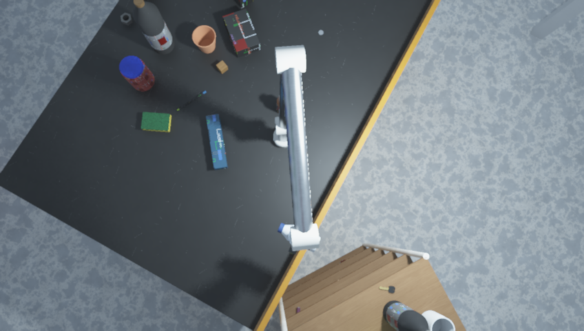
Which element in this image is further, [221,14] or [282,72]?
[221,14]

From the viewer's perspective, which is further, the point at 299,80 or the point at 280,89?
the point at 280,89

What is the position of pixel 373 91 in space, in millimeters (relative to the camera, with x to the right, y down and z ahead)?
(326, -295, 1632)

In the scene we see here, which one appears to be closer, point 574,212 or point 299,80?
point 299,80

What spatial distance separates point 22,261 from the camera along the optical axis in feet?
6.90

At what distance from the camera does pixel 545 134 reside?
2.36 metres

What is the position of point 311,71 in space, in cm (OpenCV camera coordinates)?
(7.8, -37.5, 163.0)

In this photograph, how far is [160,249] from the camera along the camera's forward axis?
149.8 centimetres

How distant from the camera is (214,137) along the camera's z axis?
1.53 m

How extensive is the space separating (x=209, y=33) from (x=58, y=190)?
2.668ft

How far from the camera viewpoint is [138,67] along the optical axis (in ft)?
4.74

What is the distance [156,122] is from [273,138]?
44.5 cm

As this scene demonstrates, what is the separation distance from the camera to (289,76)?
95.6cm

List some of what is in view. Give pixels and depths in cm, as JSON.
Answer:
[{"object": "cup", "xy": [204, 38], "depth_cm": 161.9}, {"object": "bottle", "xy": [153, 26], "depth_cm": 139.5}, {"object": "sponge", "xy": [155, 121], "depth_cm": 154.1}, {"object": "jar", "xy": [136, 73], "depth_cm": 144.1}]

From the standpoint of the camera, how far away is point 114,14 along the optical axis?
162.1cm

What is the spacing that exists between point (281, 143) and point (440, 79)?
50.83 inches

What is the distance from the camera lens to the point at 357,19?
1673 mm

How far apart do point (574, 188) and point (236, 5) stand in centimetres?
209.4
